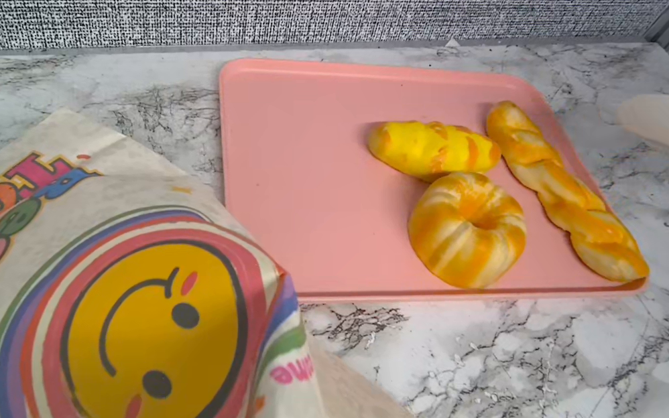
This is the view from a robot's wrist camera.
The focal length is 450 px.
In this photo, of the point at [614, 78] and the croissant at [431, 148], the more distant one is the point at [614, 78].
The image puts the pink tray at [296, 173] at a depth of 41.9 cm.
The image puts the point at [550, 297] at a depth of 43.7 cm.
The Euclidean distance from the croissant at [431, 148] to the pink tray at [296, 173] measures 12.7 cm.
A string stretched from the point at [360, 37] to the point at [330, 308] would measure 37.1 cm.
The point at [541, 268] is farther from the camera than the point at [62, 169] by 24.2 cm.
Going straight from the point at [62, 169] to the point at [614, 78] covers 71.8 cm.
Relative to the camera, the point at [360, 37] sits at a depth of 59.8 cm.
